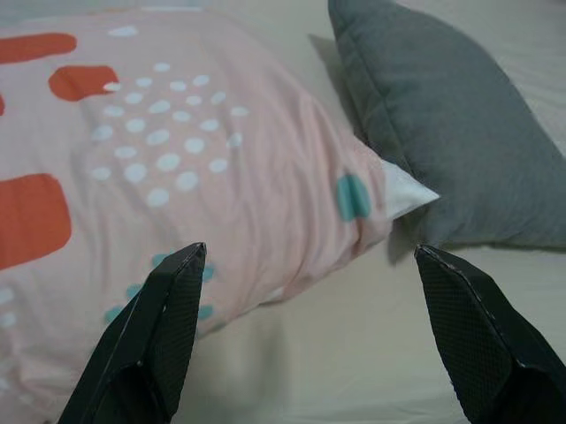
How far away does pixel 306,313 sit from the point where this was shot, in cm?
33.6
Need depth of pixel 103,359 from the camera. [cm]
6.6
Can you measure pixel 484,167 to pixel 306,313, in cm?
21.7
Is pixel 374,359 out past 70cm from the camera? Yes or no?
No
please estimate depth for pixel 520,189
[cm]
34.6
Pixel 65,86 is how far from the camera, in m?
0.269
